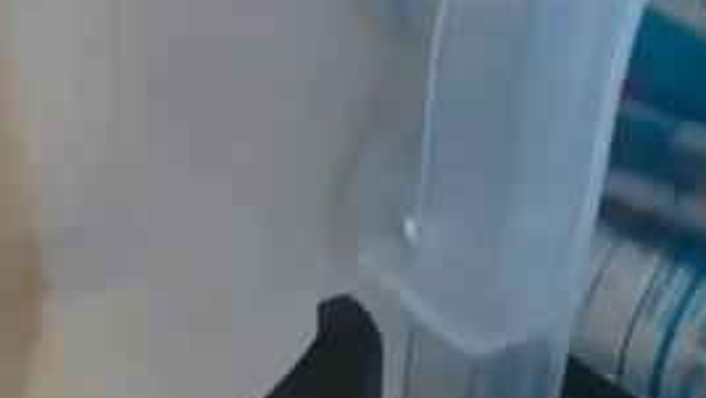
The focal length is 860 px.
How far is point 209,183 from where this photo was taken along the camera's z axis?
23.1cm

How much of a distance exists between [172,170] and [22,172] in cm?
4.0

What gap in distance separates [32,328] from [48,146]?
0.151 feet

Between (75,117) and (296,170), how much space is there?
0.07 meters

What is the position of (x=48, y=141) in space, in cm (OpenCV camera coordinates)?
(-6.9, -1.3, 19.5)

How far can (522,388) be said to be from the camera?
0.282 feet

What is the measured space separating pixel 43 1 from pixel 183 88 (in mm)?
42

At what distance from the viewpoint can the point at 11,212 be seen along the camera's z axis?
0.19 meters

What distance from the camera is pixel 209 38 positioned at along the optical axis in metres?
0.21

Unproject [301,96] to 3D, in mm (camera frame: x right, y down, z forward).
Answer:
(-15, -29, 242)

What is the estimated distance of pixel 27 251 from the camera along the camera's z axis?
0.20m

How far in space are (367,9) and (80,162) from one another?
0.301ft

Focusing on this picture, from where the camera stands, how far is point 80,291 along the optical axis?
215mm

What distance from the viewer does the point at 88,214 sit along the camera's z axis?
20.9cm

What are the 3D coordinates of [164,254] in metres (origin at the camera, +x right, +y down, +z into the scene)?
(-0.051, 0.015, 0.230)

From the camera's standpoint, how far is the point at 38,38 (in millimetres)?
185

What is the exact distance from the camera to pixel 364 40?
0.813 ft
